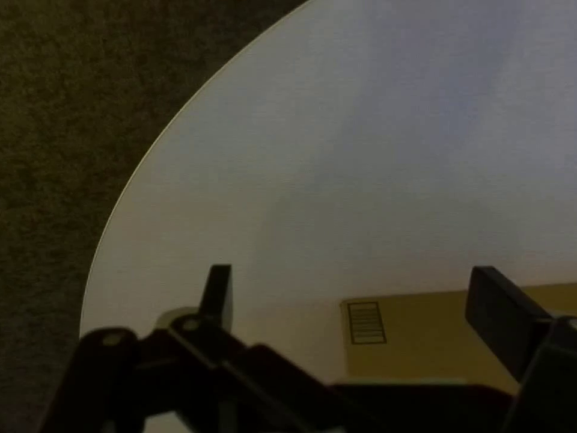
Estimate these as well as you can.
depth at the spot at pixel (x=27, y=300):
157.6 centimetres
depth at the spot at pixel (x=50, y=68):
122.8 centimetres
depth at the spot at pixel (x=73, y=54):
121.1 centimetres
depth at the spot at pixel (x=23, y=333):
164.4 centimetres
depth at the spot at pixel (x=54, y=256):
148.9 centimetres
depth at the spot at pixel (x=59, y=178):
136.4 centimetres
